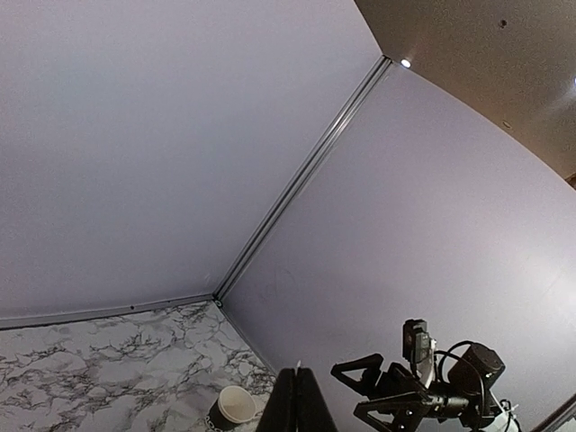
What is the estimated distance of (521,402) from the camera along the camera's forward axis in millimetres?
541

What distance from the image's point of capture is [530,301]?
0.571m

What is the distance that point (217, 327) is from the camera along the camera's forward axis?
878 millimetres

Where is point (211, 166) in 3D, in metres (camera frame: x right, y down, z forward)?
(-0.180, -0.121, 0.639)

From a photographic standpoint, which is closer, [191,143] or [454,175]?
[191,143]

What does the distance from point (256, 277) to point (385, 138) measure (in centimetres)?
58.6

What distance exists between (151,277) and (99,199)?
316 millimetres

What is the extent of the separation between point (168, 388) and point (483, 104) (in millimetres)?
1033

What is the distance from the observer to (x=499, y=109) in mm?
604

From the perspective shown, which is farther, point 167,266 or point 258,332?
point 258,332

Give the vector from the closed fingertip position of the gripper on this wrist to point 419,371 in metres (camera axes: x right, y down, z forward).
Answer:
(0.164, 0.142, 0.248)

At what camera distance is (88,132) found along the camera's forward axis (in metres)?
0.392

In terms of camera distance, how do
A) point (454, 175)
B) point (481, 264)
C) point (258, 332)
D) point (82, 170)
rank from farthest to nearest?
1. point (258, 332)
2. point (454, 175)
3. point (481, 264)
4. point (82, 170)

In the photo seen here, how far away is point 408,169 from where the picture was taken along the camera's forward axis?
757mm

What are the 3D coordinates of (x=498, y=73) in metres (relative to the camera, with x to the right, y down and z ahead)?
(0.438, -0.317, 0.496)

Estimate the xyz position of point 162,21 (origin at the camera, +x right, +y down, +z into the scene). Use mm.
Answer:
(-195, -299, 356)

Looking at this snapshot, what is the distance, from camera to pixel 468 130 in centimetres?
67.5

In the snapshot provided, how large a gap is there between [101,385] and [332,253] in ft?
2.224

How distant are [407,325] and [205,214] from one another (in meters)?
0.549

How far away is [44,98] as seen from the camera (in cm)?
30.4

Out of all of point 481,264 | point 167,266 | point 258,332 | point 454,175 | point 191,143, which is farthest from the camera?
point 258,332

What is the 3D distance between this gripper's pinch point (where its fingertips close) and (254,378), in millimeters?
801

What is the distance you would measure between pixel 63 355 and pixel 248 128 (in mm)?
647

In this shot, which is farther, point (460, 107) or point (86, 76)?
point (460, 107)

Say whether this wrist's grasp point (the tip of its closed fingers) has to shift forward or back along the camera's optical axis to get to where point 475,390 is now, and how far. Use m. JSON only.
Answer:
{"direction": "forward", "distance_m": 0.229}

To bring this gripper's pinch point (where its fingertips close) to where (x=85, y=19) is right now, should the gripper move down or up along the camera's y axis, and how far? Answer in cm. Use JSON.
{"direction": "up", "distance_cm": 32.2}

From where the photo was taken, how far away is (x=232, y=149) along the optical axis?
65.3 centimetres
